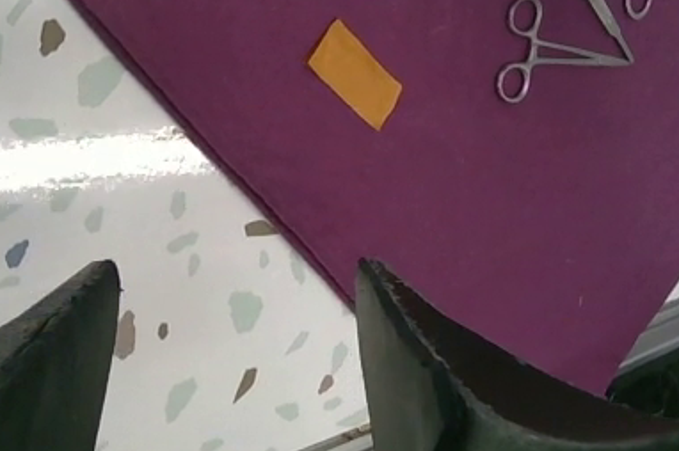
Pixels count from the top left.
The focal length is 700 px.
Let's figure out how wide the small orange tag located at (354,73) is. Around 0.025 m, I'd say.
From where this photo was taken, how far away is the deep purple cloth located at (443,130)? Looks like 0.356 m.
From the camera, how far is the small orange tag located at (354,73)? About 0.313 m.
